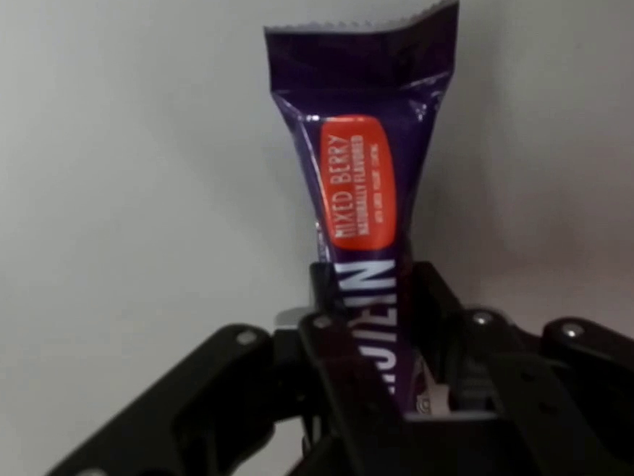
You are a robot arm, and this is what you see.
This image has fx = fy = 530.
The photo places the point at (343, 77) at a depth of 5.5 inches.
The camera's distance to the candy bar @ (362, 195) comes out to 5.8 inches.
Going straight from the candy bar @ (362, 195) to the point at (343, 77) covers 1.2 inches.
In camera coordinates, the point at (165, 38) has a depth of 6.2 inches.
